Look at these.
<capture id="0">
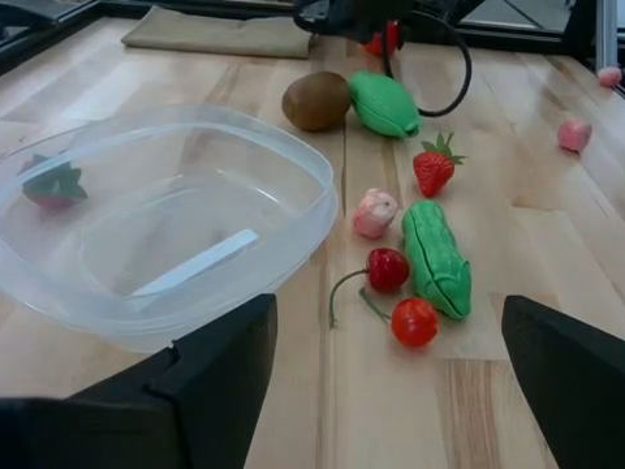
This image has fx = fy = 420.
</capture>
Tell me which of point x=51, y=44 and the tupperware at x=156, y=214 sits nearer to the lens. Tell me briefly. The tupperware at x=156, y=214 is nearer.
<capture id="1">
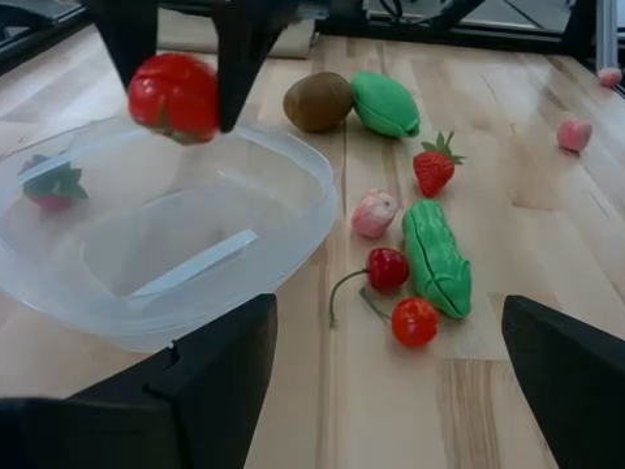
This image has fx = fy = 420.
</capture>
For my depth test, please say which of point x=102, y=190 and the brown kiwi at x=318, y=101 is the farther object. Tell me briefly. The brown kiwi at x=318, y=101.
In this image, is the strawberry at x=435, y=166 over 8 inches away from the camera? Yes.
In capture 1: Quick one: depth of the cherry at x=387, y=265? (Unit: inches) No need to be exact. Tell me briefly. About 9 inches from the camera.
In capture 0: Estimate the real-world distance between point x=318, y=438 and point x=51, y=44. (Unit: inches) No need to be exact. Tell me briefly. I'd say 22 inches.
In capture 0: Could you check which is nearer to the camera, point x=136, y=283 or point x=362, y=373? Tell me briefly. Should be point x=362, y=373.
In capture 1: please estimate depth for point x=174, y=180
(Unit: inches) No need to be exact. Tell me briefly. Looks like 13 inches.
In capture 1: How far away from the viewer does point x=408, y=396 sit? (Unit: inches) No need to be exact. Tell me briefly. The camera is 7 inches from point x=408, y=396.
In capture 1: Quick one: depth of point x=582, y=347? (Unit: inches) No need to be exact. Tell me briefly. Close to 3 inches.
